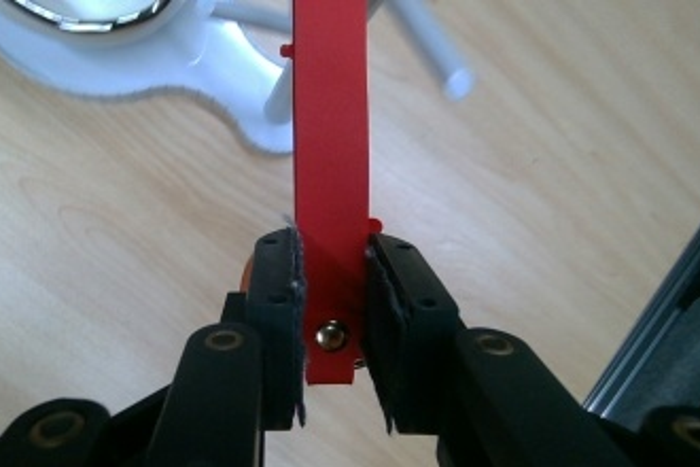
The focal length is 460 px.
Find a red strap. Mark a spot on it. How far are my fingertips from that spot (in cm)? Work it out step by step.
Where the fingertips would meet: pixel (330, 281), depth ~ 11.2 cm
Red strap: pixel (334, 253), depth ~ 9.2 cm
Ahead = object depth - fingertip depth = 9.2 - 11.2 = -2.0 cm
Right of the fingertips ~ -0.1 cm
Down from the fingertips ~ -0.7 cm
Distance = sqrt(ahead**2 + right**2 + down**2) = sqrt((-2.0)**2 + (-0.1)**2 + (-0.7)**2) = 2.1 cm
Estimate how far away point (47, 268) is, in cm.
29.7
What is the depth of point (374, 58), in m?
0.33
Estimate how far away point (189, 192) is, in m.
0.31
